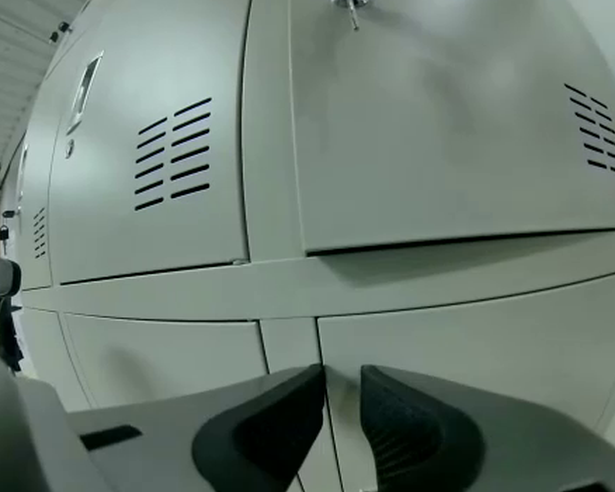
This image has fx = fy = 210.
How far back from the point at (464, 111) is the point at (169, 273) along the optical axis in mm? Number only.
49
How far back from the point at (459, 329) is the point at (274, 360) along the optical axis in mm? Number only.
23
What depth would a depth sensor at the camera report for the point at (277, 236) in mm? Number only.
115
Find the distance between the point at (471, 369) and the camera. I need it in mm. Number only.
90
